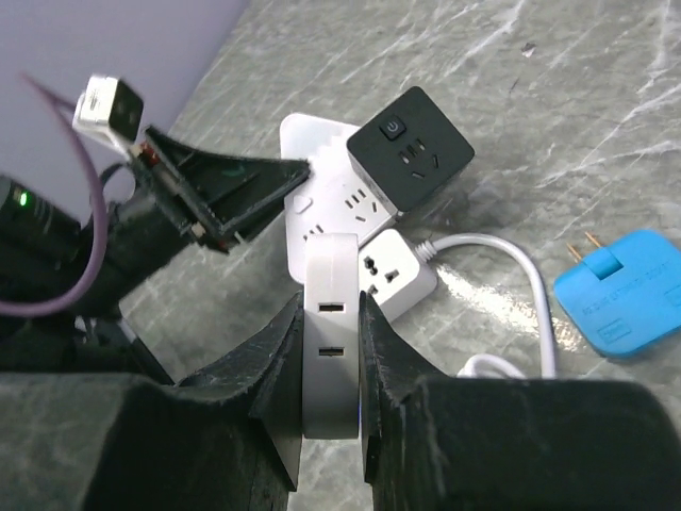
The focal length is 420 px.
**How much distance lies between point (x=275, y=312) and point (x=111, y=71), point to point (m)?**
It comes to 0.489m.

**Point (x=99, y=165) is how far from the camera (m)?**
The depth is 0.646m.

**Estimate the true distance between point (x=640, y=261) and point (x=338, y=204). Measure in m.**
Looks like 0.192m.

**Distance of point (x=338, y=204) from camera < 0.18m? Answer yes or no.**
no

